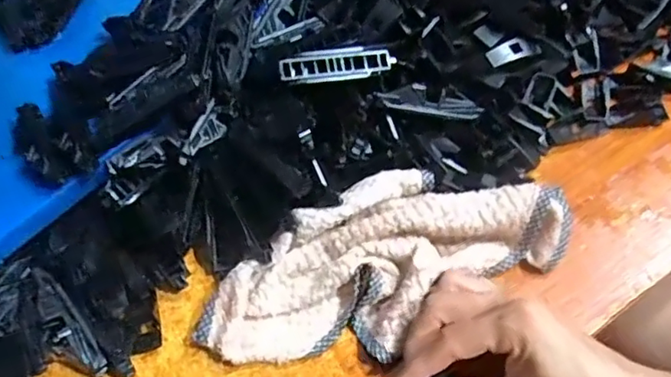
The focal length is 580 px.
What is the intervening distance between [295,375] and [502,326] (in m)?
0.13

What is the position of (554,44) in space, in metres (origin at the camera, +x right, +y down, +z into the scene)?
(0.153, -0.100, 0.403)

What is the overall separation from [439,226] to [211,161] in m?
0.15

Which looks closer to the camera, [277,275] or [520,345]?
[520,345]

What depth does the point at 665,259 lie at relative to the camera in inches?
13.72

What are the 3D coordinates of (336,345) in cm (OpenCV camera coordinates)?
(0.1, 9.3, 34.2)

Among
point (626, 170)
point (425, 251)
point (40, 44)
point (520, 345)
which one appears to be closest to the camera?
point (520, 345)

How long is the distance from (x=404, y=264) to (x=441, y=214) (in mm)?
37

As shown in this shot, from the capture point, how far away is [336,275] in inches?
13.72

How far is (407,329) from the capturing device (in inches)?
12.77

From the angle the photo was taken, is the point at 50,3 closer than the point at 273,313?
No

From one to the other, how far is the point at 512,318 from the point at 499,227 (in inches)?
3.27

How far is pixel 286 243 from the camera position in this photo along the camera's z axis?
0.36 metres

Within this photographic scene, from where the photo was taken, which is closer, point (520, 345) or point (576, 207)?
point (520, 345)

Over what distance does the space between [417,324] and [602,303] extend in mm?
116

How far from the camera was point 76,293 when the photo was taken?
1.150ft

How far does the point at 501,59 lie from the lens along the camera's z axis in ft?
1.32

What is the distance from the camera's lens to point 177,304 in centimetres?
37.0

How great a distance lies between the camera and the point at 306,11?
41.3 cm

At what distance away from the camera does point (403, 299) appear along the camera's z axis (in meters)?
0.33

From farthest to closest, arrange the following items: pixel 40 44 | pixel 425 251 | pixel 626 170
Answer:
pixel 40 44 → pixel 626 170 → pixel 425 251

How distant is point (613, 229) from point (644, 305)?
16.3 cm

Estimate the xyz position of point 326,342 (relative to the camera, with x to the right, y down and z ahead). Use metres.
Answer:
(-0.005, 0.091, 0.339)
